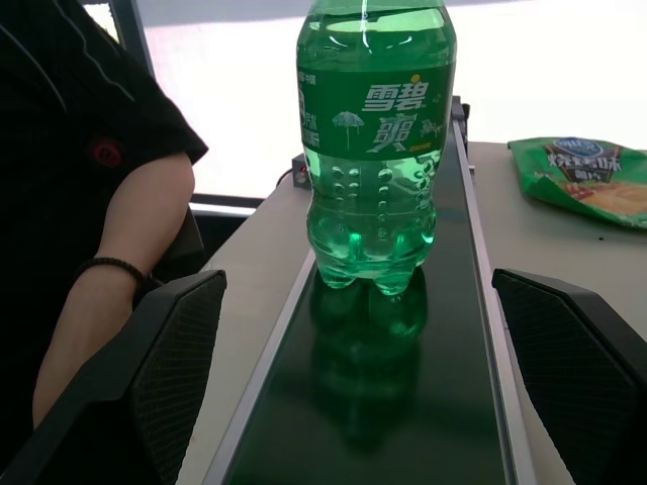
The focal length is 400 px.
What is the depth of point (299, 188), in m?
0.483
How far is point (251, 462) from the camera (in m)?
0.129
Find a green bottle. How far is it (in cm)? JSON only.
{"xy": [376, 60], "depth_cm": 13.6}
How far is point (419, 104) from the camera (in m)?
0.142
